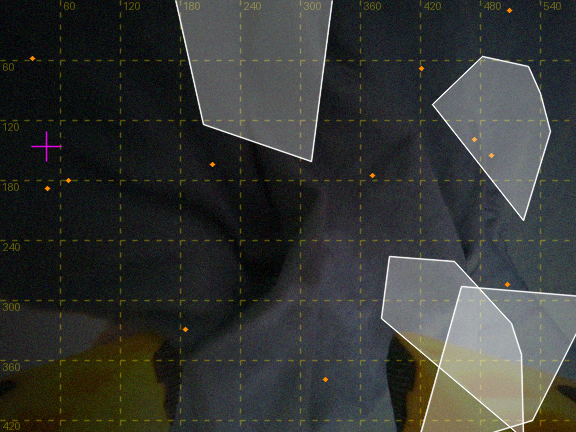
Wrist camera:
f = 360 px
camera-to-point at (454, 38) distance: 13.3 centimetres
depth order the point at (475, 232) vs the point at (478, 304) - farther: The point at (478, 304)
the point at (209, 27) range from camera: 9.7 centimetres
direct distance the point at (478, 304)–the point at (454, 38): 13.4 centimetres
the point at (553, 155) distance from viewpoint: 18.8 centimetres
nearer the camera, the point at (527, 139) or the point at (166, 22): The point at (166, 22)
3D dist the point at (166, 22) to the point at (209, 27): 1.1 centimetres
